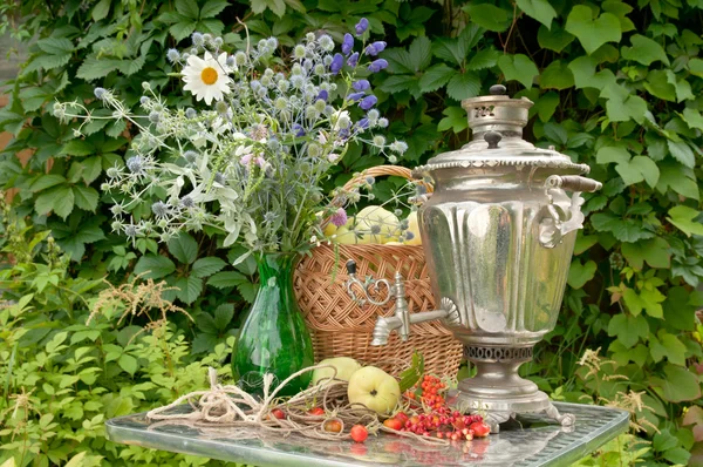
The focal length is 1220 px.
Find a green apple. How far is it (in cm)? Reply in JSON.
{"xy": [374, 390], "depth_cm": 164.9}
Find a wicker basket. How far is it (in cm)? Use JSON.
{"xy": [360, 320], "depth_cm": 175.6}
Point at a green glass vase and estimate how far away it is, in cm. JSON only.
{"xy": [273, 331], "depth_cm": 171.9}
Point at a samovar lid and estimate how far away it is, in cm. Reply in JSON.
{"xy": [500, 139], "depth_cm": 166.6}
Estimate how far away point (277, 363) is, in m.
1.707
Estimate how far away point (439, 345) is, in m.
1.861
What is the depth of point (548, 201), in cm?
162.1
